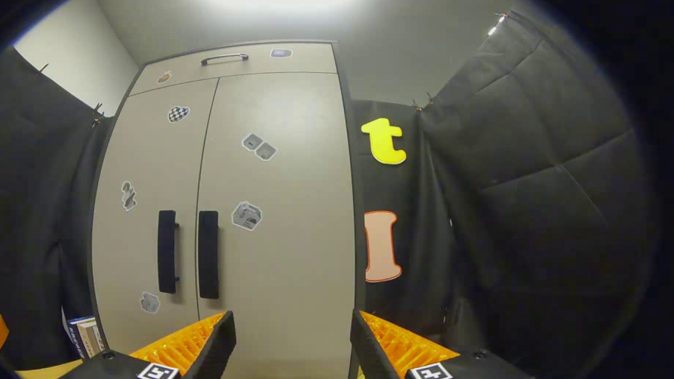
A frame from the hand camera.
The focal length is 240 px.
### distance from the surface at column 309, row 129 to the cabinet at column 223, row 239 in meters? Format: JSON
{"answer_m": 0.253}

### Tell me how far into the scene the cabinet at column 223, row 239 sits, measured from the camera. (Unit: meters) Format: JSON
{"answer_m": 0.322}

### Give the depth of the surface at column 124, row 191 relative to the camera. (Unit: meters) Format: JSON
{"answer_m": 0.316}

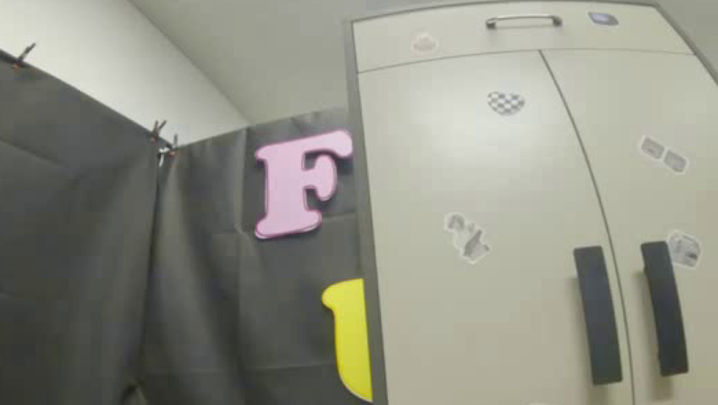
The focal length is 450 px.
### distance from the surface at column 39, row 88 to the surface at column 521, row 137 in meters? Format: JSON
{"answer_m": 1.119}

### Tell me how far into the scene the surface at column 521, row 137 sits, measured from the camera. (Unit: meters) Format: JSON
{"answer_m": 0.504}

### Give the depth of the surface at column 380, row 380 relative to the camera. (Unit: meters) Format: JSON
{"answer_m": 0.419}

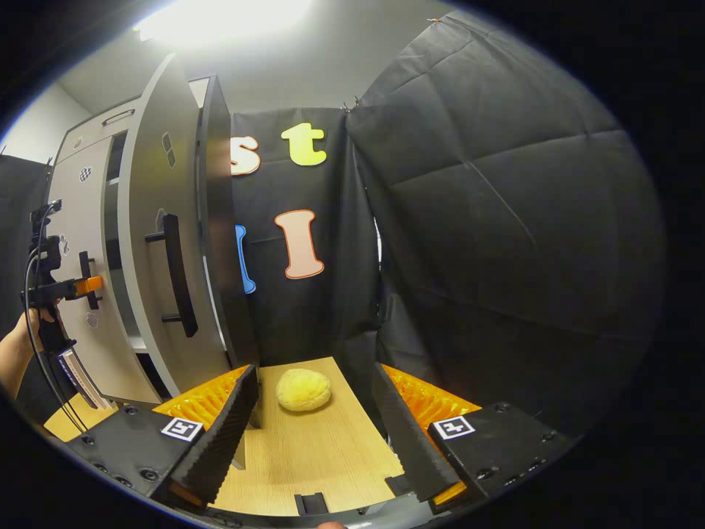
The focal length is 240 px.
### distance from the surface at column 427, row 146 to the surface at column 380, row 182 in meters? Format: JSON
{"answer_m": 0.322}

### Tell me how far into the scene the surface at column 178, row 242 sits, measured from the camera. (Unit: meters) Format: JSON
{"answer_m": 0.198}

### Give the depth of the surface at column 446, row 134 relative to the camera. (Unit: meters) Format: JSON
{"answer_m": 0.485}

